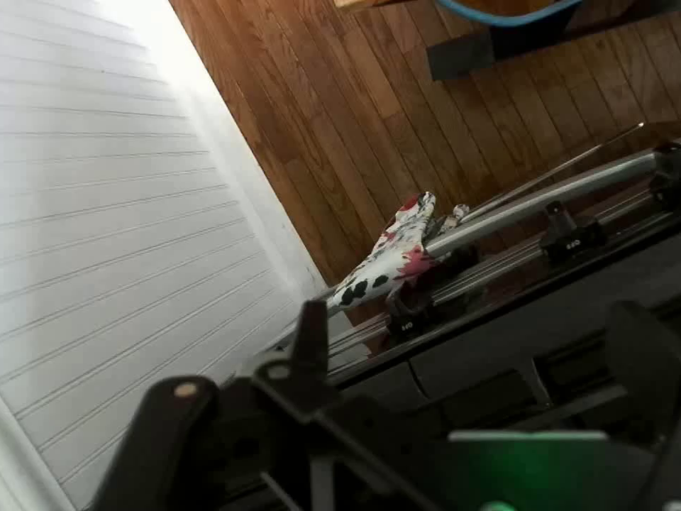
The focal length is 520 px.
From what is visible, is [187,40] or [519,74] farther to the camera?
[187,40]

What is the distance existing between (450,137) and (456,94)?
0.102 m

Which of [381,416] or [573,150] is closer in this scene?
[381,416]

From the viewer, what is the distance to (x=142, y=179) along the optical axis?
989mm

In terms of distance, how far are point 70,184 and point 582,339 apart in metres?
0.768

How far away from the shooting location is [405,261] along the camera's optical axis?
52.8cm

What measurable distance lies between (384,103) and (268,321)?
0.615m

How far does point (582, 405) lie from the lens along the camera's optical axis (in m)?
0.359

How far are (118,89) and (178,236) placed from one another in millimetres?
331

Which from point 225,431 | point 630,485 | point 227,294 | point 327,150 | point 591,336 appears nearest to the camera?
point 630,485

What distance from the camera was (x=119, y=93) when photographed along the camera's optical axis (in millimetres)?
1061

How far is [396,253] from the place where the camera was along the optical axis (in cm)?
55.8

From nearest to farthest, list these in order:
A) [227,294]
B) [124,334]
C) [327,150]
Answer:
[124,334] < [227,294] < [327,150]

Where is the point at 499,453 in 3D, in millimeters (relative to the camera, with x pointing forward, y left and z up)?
(90, -28, -35)

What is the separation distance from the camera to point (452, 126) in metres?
1.274

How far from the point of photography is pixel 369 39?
1.288 m

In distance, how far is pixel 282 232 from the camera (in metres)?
1.377

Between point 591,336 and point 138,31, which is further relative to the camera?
point 138,31

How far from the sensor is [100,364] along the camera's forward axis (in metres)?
0.715

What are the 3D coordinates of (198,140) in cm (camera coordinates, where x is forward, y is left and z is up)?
(123.9, 33.1, 26.9)

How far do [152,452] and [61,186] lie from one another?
82.7 centimetres

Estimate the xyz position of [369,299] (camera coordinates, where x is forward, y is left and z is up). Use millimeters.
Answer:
(554, -32, -47)

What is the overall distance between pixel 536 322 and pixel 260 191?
1.100m
